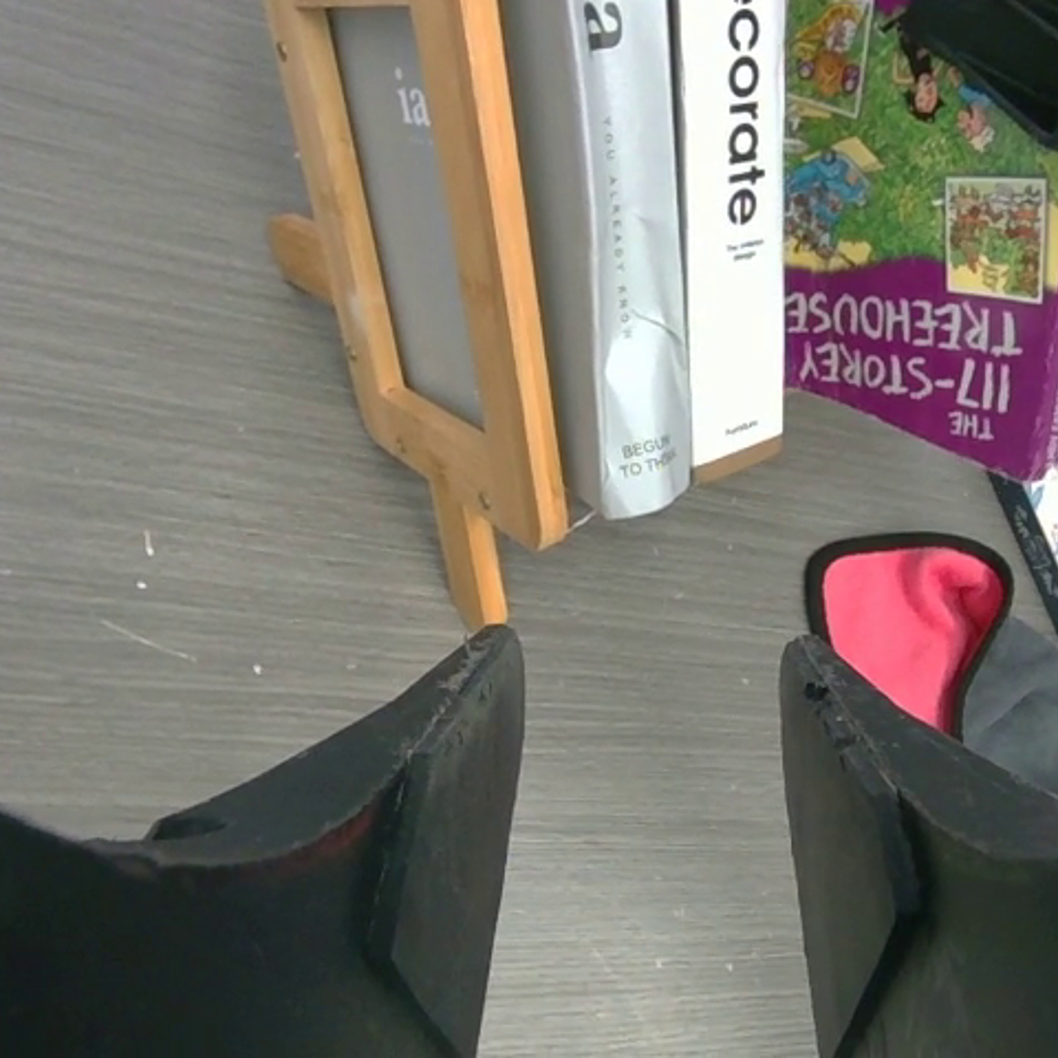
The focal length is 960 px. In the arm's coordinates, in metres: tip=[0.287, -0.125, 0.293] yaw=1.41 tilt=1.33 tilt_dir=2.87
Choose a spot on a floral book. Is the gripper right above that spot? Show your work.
Floral book: at (953, 221)
Where the gripper would land: (358, 846)
Error right in the picture: about 0.126 m
Error up in the picture: about 0.174 m
Picture right, in the arm's axes = (cos(yaw), sin(yaw)) = (cos(1.41), sin(1.41)) = (0.160, 0.987)
Picture up, in the arm's axes = (-sin(yaw), cos(yaw)) = (-0.987, 0.160)
Move = error right * picture right + error up * picture up = 0.126 * (0.160, 0.987) + 0.174 * (-0.987, 0.160) = (-0.152, 0.152) m
Goal = tip + move = (0.287, -0.125) + (-0.152, 0.152) = (0.135, 0.027) m
Length of the move = sqrt((-0.152)^2 + 0.152^2) = 0.215 m
Lined up (within 0.02 m)? 0.215 >= 0.02, so no
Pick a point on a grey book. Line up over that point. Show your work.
Grey book: at (589, 49)
Where the gripper would land: (358, 846)
Error right in the picture: about -0.003 m
Error up in the picture: about 0.179 m
Picture right, in the arm's axes = (cos(yaw), sin(yaw)) = (cos(1.41), sin(1.41)) = (0.160, 0.987)
Picture up, in the arm's axes = (-sin(yaw), cos(yaw)) = (-0.987, 0.160)
Move = error right * picture right + error up * picture up = -0.003 * (0.160, 0.987) + 0.179 * (-0.987, 0.160) = (-0.177, 0.026) m
Goal = tip + move = (0.287, -0.125) + (-0.177, 0.026) = (0.110, -0.099) m
Length of the move = sqrt((-0.177)^2 + 0.026^2) = 0.179 m
Lined up to begin with (within 0.02 m)? 0.179 >= 0.02, so no
